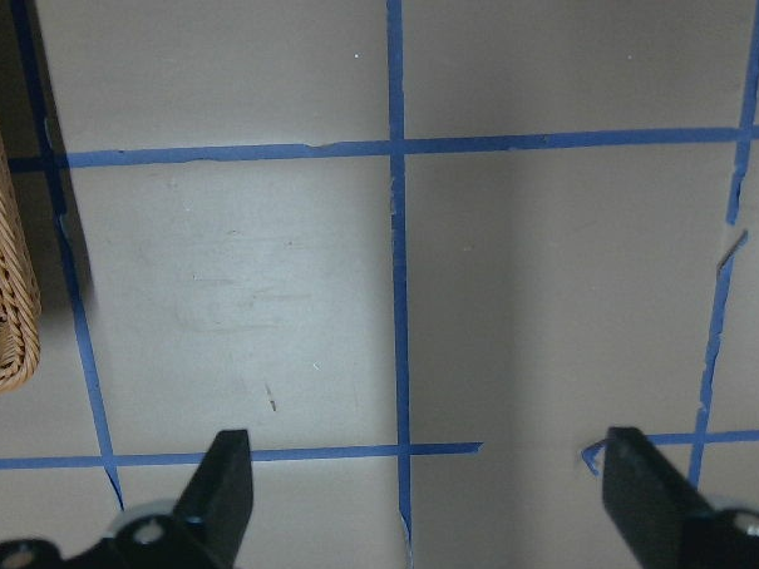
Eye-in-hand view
- From the wrist camera view, is the brown wicker basket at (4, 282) on the gripper's left side? (yes/no)
- Yes.
- By how much should the gripper move forward to bring its tips level with the brown wicker basket? In centimeters, please. Reply in plain English.
- 20.8 cm.
